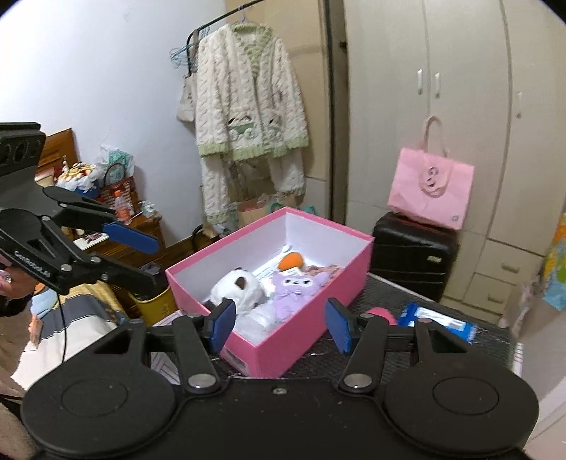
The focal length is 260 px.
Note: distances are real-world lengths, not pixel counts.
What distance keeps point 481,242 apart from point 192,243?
5.697 feet

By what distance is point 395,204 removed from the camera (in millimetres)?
947

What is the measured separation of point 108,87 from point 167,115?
0.43 m

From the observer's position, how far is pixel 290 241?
57.9cm

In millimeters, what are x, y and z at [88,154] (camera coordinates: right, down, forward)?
(-1028, -494, 1091)

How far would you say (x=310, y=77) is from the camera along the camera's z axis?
1127 millimetres

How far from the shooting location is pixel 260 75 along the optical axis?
3.284 feet

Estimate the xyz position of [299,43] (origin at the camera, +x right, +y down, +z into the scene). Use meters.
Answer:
(0.105, -1.034, 1.052)

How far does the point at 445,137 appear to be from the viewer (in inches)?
32.36

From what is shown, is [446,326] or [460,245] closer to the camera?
[446,326]

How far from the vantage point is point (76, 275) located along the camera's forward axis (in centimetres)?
12.9

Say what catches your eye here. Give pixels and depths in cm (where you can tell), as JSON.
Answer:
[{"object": "pink box", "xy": [301, 333], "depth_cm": 32.5}, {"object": "pink soft ball", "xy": [381, 313]}, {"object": "black suitcase", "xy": [414, 251], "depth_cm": 90.3}, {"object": "white plush", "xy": [237, 287], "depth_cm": 40.5}, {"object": "purple plush", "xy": [293, 289], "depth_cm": 41.7}]

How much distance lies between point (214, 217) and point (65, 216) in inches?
41.05

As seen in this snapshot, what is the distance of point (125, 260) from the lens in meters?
1.12

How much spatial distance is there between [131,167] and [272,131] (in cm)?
78.7

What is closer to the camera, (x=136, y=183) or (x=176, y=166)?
(x=136, y=183)

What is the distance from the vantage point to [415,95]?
0.81 metres

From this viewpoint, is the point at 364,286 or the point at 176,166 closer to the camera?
the point at 364,286
